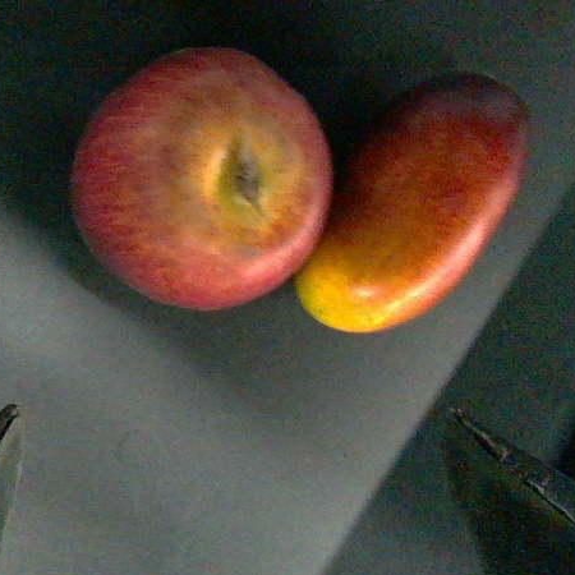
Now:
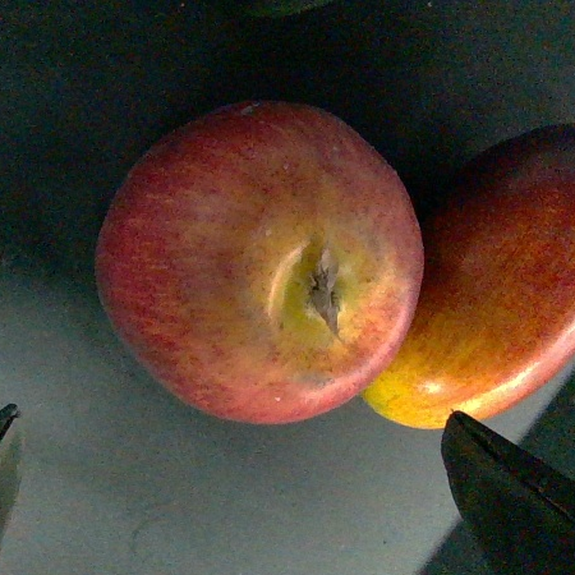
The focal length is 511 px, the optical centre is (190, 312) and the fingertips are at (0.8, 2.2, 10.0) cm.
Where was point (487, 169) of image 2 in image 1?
[393, 110]
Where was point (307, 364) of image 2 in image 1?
[239, 239]
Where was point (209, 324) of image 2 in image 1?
[160, 206]
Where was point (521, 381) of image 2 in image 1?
[432, 277]
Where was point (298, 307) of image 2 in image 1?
[228, 193]
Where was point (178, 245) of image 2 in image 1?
[132, 149]
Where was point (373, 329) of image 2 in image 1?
[290, 212]
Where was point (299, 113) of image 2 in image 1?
[221, 50]
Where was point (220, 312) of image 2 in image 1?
[168, 196]
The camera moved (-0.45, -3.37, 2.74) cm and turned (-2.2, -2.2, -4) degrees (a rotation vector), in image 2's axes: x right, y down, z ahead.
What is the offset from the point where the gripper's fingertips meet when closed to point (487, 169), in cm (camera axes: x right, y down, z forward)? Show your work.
Match in image 1: (393, 110)
Lens distortion: small
Corrected for the turn = (393, 110) rotated by (2.2, 2.2, 4) degrees = (434, 99)
Disparity in y = 99 − 169 = -70 px
Pixels from centre = 99 − 312 = -213 px
Depth = (focal length × move down − pixels from centre × move ahead) ÷ disparity = (511 × (-3.37) − (-213) × 2.74) ÷ (-70) = (-1722.07 − (-583.62)) ÷ (-70) = -1138.45 ÷ (-70) = 16.3 cm
Right of the camera = (x − centre x) × depth ÷ focal length = (487 − 190) × 16.3 ÷ 511 = 9.5 cm
Down from the camera = (y − centre y) × depth ÷ focal length = (169 − 312) × 16.3 ÷ 511 = -4.6 cm
From the fingertips = (right, down, depth) − fingertips = (9.5, -4.6, 16.3) − (0.8, 2.2, 10.0) = (8.7, -6.8, 6.3) cm
Is that point where the fingertips would close? no
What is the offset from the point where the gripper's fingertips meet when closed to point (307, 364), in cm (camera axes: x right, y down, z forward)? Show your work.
Match in image 1: (239, 239)
Lens distortion: small
Corrected for the turn = (239, 239) rotated by (2.2, 2.2, 4) degrees = (265, 223)
Disparity in y = 223 − 364 = -141 px
Pixels from centre = 223 − 312 = -89 px
Depth = (focal length × move down − pixels from centre × move ahead) ÷ disparity = (511 × (-3.37) − (-89) × 2.74) ÷ (-141) = (-1722.07 − (-243.86)) ÷ (-141) = -1478.21 ÷ (-141) = 10.5 cm
Right of the camera = (x − centre x) × depth ÷ focal length = (307 − 190) × 10.5 ÷ 511 = 2.4 cm
Down from the camera = (y − centre y) × depth ÷ focal length = (364 − 312) × 10.5 ÷ 511 = 1.1 cm
From the fingertips = (right, down, depth) − fingertips = (2.4, 1.1, 10.5) − (0.8, 2.2, 10.0) = (1.6, -1.1, 0.5) cm
Is that point where the fingertips would close? maybe
